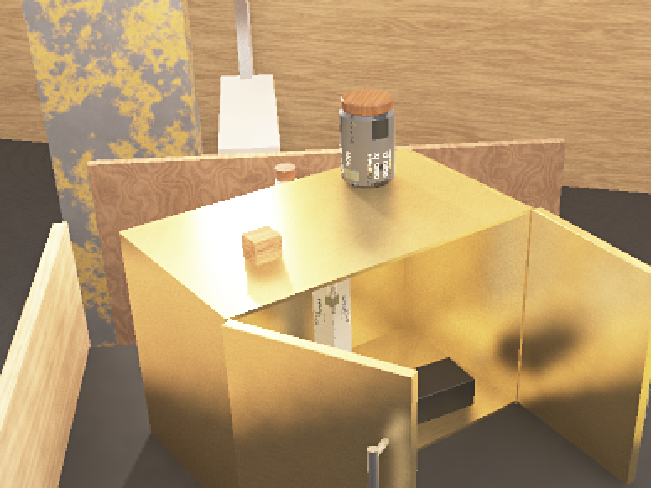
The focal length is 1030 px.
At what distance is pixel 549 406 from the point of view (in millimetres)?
1418

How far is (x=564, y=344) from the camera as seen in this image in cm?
135.4

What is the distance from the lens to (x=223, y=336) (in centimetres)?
111.7

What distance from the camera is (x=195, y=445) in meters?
1.323

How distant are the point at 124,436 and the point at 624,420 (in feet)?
2.253

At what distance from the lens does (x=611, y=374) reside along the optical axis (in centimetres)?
128.3

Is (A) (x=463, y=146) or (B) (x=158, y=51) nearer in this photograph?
(A) (x=463, y=146)

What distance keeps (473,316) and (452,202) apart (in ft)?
0.722

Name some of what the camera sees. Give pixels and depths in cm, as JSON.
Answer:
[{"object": "jar", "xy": [366, 138], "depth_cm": 138.0}, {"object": "block", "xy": [262, 245], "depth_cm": 122.3}]

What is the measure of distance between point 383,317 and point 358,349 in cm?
6.7

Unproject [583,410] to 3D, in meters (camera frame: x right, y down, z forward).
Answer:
(0.346, 0.222, 1.353)

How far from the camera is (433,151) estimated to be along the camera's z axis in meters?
1.943

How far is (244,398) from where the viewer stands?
1143mm

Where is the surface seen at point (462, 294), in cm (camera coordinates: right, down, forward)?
(20.3, 7.4, 152.2)

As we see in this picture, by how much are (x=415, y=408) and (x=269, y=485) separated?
0.244m

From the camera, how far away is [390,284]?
64.02 inches
